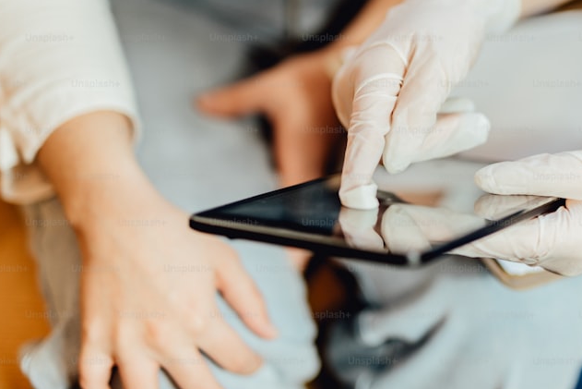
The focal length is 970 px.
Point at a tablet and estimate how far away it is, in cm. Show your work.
Pixel: (380, 227)
Opposite edges: (189, 222), (563, 202)
Size in the image = sqrt((563 - 189)^2 + (222 - 202)^2) = 375 px
Actual size ≈ 17.3 cm
Distance = focal length * actual size / size in the image = 970 * 17.3 / 375 = 44.7 cm
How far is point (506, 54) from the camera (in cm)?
66.3
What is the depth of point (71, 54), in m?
0.585
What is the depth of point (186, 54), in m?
0.708
